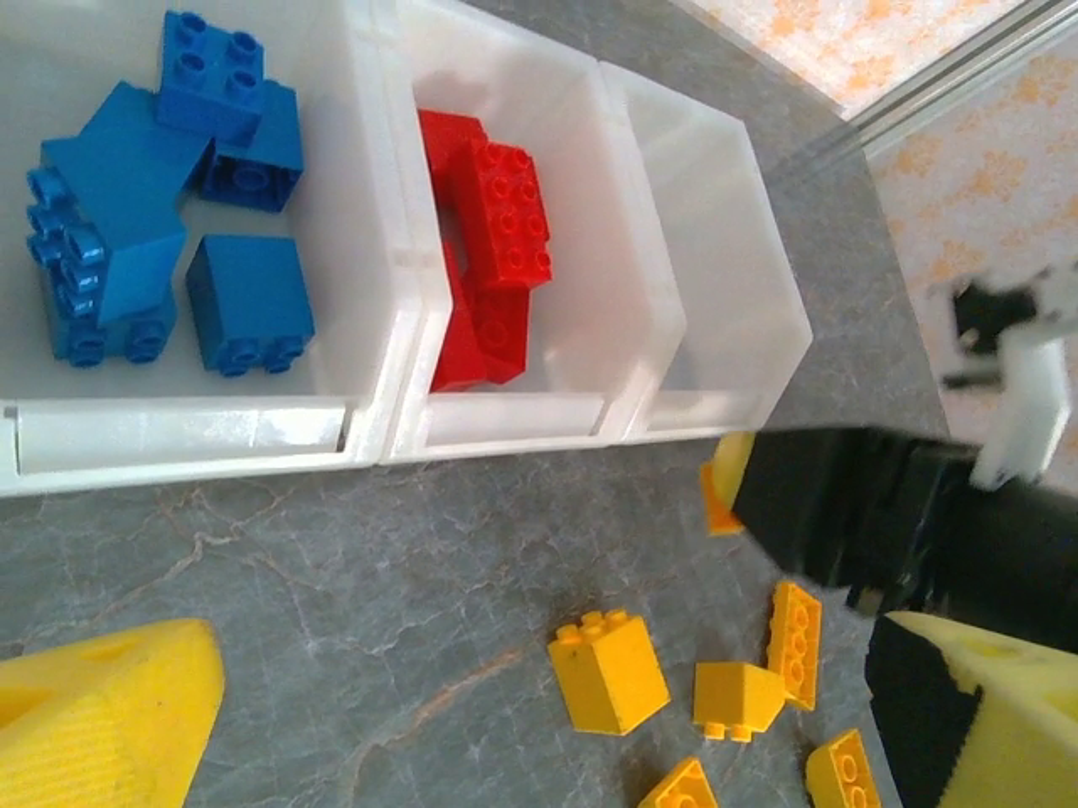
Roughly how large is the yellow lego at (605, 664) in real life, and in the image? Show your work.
Actual span ≈ 5.2 cm
Opposite edges: (588, 613), (628, 731)
Apparent span = √((628 − 588)² + (731 − 613)²) = 125 px
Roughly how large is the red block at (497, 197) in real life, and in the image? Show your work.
Actual span ≈ 6.5 cm
Opposite edges: (486, 144), (516, 287)
Apparent span = √((516 − 486)² + (287 − 144)²) = 146 px
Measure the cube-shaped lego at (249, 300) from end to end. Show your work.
Actual span ≈ 4.7 cm
Opposite edges: (236, 237), (263, 367)
Apparent span = √((263 − 236)² + (367 − 237)²) = 133 px
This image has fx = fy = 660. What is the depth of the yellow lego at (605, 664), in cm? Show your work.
Distance from the camera = focal length × actual span ÷ apparent span = 660 × 5.2 ÷ 125 = 27.5 cm
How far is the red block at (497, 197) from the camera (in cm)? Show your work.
Distance from the camera = focal length × actual span ÷ apparent span = 660 × 6.5 ÷ 146 = 29.4 cm
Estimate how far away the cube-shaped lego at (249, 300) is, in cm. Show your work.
Distance from the camera = focal length × actual span ÷ apparent span = 660 × 4.7 ÷ 133 = 23.3 cm
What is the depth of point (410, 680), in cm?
25.2
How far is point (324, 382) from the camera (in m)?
0.256
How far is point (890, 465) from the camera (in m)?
0.220
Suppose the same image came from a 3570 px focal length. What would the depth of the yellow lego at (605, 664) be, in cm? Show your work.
Distance from the camera = focal length × actual span ÷ apparent span = 3570 × 5.2 ÷ 125 = 148.5 cm
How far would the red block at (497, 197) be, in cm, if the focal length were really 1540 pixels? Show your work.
Distance from the camera = focal length × actual span ÷ apparent span = 1540 × 6.5 ÷ 146 = 68.6 cm
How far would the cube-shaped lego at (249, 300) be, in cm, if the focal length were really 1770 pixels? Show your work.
Distance from the camera = focal length × actual span ÷ apparent span = 1770 × 4.7 ÷ 133 = 62.5 cm
